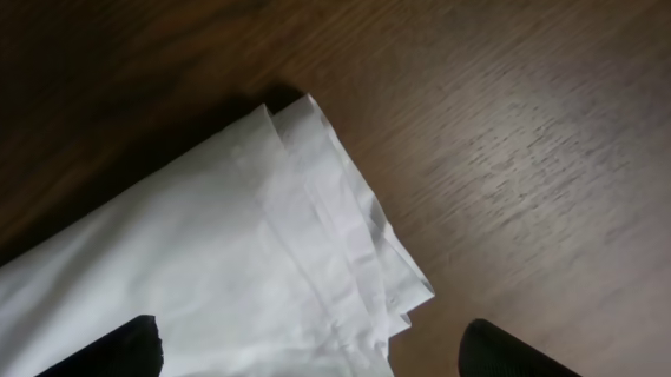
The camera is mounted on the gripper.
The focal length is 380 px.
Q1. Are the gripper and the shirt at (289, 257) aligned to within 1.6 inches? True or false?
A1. true

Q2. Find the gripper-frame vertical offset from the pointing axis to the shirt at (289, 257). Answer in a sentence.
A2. You'd move 1 inch down.

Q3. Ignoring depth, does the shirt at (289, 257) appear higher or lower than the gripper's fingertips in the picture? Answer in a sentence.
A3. In the picture, the shirt at (289, 257) appears higher than the gripper's fingertips.

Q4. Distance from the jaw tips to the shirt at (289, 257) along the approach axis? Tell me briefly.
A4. 3 inches forward.

